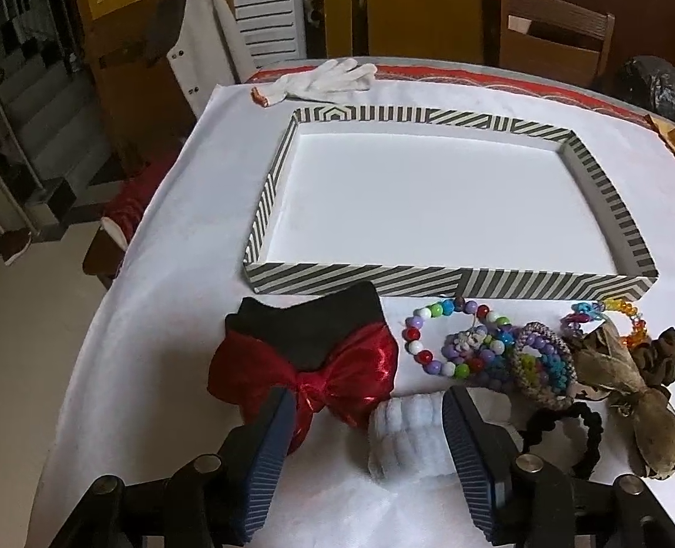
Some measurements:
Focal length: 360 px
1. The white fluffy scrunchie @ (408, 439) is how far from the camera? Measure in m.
Maybe 0.160 m.
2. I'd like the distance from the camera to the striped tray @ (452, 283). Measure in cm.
The depth is 23.5 cm.
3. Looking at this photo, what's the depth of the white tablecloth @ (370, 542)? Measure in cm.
Its depth is about 15.9 cm.
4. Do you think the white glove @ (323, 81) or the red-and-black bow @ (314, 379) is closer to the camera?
The red-and-black bow is in front.
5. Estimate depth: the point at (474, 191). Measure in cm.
It's about 32.1 cm away.
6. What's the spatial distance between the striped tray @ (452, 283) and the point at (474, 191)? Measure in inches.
Estimated: 5.2 in.
